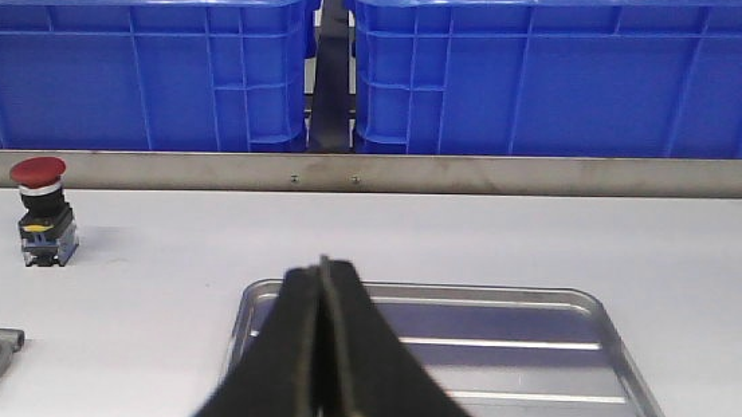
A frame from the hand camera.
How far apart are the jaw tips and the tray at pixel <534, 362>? about 32.3 centimeters
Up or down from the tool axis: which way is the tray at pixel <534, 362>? down
